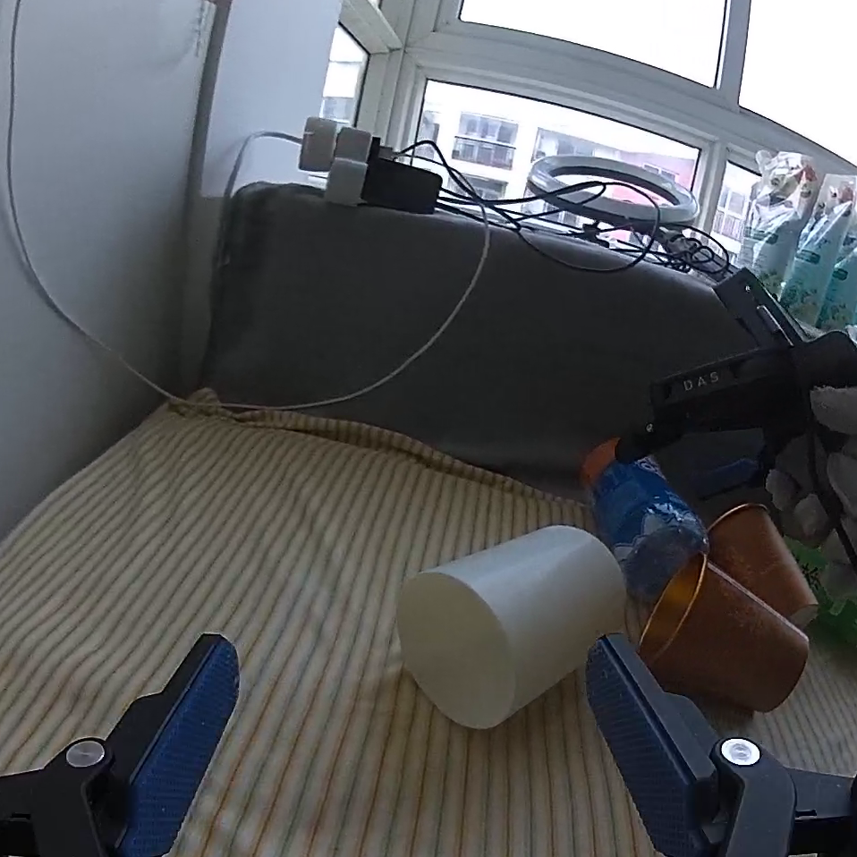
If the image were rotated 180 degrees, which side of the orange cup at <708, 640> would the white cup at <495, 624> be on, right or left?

right

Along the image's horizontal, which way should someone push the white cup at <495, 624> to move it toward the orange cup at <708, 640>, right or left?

right

